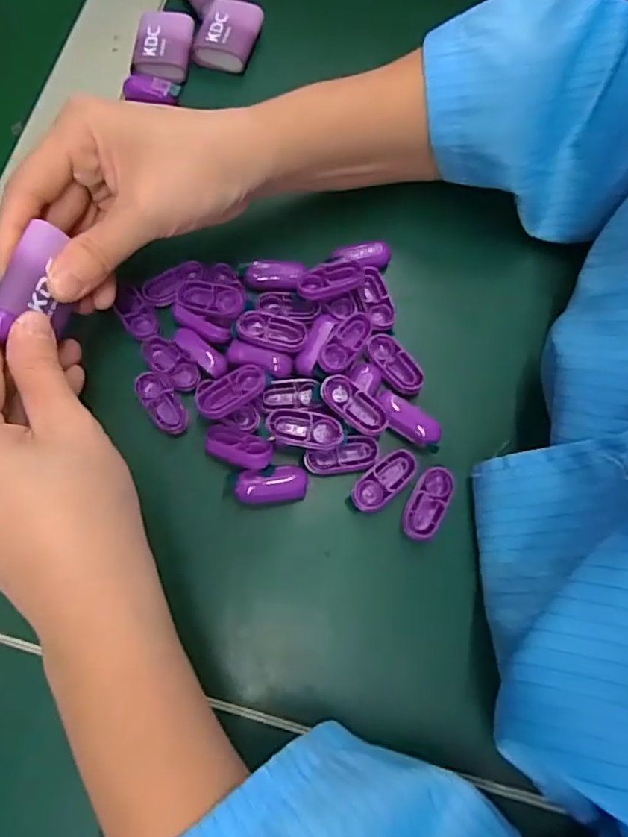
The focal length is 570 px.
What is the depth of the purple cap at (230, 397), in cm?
27.0
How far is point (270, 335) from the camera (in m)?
0.27
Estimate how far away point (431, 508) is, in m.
0.26
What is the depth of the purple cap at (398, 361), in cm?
28.2
